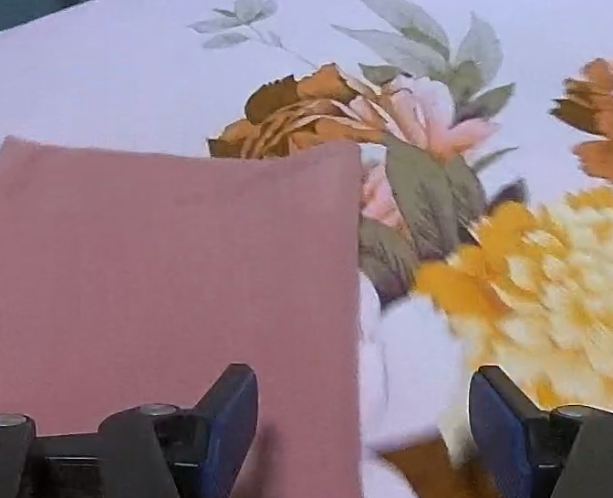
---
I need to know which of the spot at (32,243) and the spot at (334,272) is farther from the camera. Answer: spot at (32,243)
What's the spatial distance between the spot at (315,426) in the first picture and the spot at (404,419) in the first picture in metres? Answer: 0.028
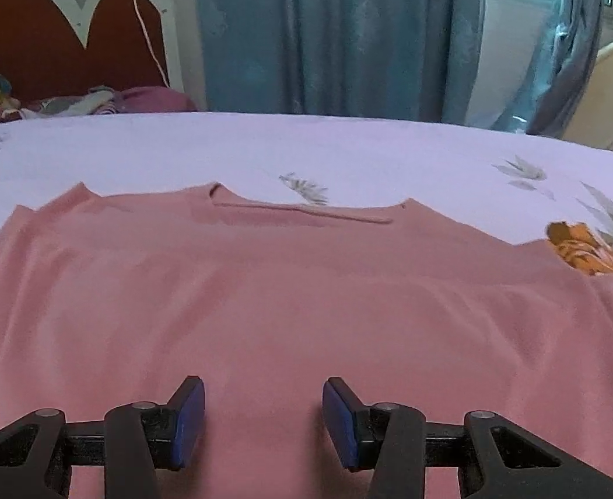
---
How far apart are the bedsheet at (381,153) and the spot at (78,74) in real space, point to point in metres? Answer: 1.413
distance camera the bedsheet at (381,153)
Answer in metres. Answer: 0.433
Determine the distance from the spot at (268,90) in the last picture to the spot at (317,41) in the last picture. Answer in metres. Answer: 0.219
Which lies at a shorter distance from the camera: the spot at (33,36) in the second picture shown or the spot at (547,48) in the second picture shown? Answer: spot at (547,48) in the second picture shown
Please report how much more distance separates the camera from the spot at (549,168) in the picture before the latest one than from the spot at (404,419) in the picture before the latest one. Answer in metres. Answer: 0.064
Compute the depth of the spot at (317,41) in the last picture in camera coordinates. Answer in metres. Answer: 1.167
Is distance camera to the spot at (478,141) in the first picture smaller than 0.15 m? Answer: Nope.
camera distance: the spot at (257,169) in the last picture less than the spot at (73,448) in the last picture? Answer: Nope.
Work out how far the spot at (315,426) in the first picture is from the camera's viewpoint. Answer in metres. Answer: 0.187
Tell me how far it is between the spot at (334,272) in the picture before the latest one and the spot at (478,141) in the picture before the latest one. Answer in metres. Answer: 0.098
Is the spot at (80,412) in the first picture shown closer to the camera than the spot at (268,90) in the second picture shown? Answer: Yep.
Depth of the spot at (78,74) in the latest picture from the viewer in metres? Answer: 1.354
